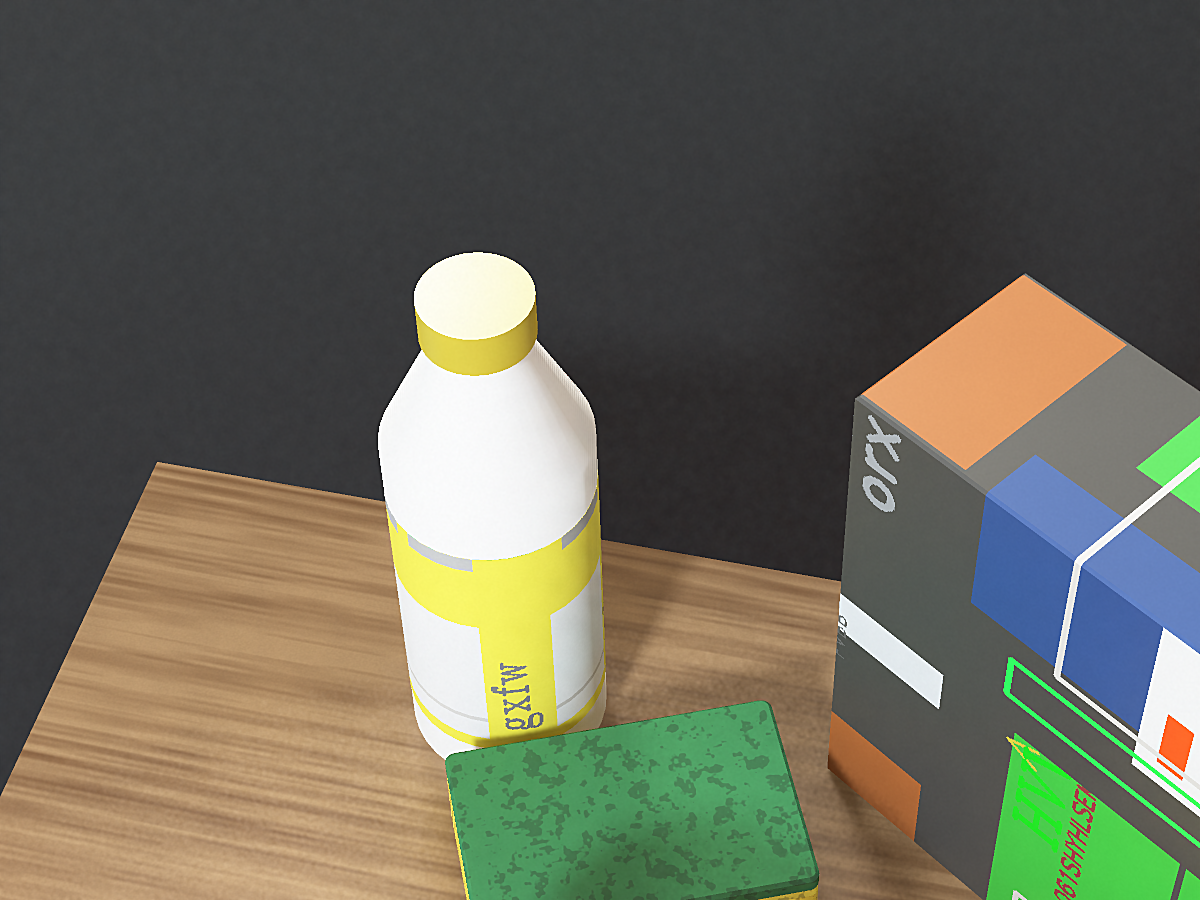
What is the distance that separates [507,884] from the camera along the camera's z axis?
2.234 feet

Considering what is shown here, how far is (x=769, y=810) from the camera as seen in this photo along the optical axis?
0.69 meters

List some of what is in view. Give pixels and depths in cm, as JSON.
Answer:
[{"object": "bottle", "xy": [493, 518], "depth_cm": 65.0}]

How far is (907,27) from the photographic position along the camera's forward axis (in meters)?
1.00

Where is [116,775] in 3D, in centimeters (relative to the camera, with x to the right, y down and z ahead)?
(-14.1, 9.5, 74.3)

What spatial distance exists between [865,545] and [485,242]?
1.358ft

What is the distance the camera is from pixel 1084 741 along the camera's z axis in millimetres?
622

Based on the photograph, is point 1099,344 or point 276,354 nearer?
point 1099,344

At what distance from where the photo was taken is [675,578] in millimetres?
786

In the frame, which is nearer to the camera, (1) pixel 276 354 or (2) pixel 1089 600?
(2) pixel 1089 600

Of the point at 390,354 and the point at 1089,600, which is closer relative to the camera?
the point at 1089,600

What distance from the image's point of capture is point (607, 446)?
1.15 meters

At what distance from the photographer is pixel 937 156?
105.7 cm

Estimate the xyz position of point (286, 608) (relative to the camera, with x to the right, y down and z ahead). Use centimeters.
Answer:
(-9.6, 4.9, 78.2)

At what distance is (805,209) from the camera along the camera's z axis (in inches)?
41.83

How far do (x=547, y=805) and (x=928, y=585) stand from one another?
0.424 ft

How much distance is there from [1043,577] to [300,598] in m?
0.27

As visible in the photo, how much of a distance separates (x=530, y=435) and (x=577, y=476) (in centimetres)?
2.1
